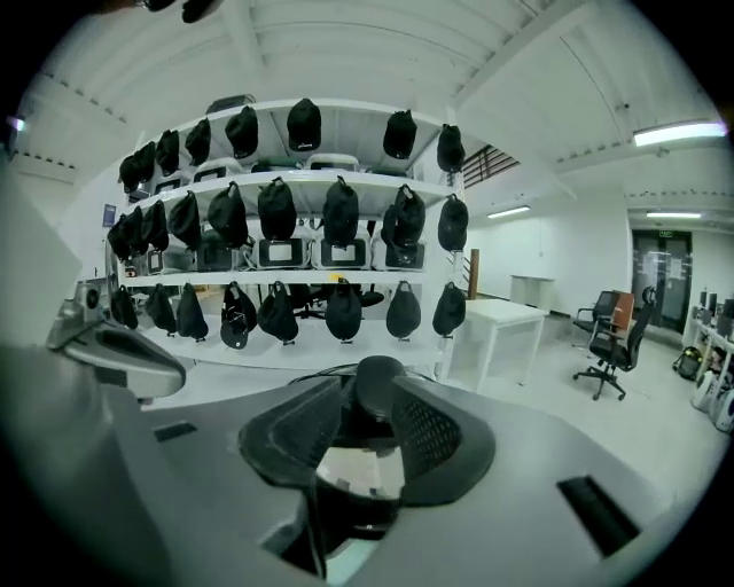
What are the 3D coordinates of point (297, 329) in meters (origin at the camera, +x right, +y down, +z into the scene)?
(-0.284, 0.158, 0.709)

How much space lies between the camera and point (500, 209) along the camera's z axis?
10.983 ft

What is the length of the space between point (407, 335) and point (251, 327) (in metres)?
0.69

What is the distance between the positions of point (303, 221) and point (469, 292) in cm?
381.1

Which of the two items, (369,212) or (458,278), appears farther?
(369,212)

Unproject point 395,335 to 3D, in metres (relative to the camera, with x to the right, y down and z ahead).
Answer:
(0.144, 0.196, 0.777)

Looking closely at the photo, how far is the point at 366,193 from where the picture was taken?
0.78 meters

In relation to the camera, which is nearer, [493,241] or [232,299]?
[232,299]

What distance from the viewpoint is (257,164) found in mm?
726

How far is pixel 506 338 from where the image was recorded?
2.24m

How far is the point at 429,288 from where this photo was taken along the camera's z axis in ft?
3.87

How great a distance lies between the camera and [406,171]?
122.0cm

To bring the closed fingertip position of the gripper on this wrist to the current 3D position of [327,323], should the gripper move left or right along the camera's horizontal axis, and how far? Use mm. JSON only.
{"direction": "left", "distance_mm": 143}

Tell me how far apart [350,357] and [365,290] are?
4.373ft

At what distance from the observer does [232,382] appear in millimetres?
1068

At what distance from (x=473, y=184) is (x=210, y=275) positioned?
486.5 centimetres

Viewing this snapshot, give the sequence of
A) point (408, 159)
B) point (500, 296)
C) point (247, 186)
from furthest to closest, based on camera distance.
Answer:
point (500, 296) → point (408, 159) → point (247, 186)

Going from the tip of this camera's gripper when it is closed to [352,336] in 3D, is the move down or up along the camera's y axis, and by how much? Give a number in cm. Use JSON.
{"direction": "down", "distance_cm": 13.8}

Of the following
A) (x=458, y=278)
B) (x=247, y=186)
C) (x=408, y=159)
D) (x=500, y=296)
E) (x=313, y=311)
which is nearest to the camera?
(x=247, y=186)

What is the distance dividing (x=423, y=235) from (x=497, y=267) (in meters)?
4.07

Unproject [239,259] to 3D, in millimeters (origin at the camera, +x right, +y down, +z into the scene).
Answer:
(-647, -173, 779)

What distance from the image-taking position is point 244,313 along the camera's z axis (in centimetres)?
64.0

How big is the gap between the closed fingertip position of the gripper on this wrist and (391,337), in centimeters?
97.2

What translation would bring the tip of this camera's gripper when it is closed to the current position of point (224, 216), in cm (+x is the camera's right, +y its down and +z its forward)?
(-50.2, -33.4, 39.3)

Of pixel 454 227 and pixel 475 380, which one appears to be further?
pixel 475 380

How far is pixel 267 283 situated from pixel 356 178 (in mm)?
570

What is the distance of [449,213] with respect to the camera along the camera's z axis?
668mm
